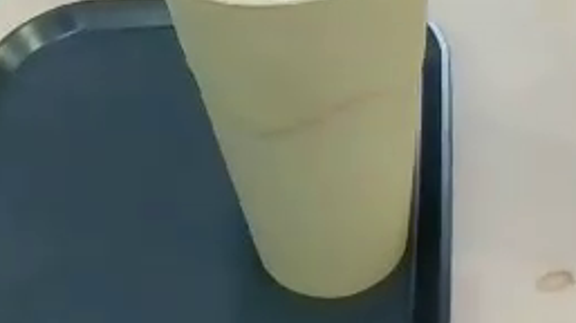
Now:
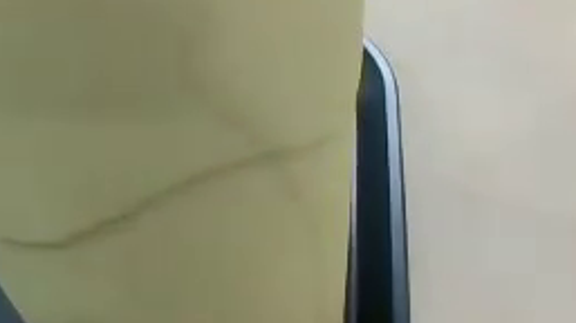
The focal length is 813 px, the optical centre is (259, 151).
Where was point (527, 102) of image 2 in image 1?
[540, 65]
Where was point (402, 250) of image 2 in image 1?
[449, 157]
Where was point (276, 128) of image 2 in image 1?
[387, 79]
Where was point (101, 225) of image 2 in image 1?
[308, 121]
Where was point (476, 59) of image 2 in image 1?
[507, 33]
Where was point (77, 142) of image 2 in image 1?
[306, 83]
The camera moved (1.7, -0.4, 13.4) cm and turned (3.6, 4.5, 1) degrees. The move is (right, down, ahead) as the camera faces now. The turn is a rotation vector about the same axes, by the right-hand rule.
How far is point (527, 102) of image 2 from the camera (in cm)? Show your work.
In image 1: (540, 65)
Lens distortion: too large to triangulate
Estimated depth ≈ 27.9 cm
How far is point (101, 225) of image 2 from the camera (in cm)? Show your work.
In image 1: (308, 121)
Lens distortion: small
With the camera's turn undone = (308, 121) rotated by (-3.6, -4.5, -1) degrees = (244, 172)
Disparity in x = 244 − 101 = 143 px
Pixels from centre = 244 − 259 = -15 px
Depth = (focal length × move right − pixels from centre × move ahead) ÷ disparity = (813 × 1.7 − (-15) × 13.4) ÷ 143 = (1382.1 − (-201)) ÷ 143 = 1583.1 ÷ 143 = 11.1 cm
